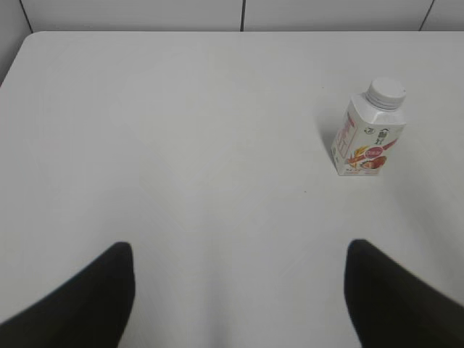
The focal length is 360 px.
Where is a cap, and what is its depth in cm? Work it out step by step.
Position in the image: (384, 92)
Endpoints: (370, 84), (402, 101)
Apparent size = √((402 - 370)² + (101 - 84)²) = 36 px
Real size ≈ 3.3 cm
Distance = focal length · real size / apparent size = 360 · 3.3 / 36 = 33.0 cm
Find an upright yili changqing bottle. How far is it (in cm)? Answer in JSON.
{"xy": [367, 138], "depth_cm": 36.3}
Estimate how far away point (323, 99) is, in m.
0.521
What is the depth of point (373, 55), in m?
0.608
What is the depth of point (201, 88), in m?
0.518
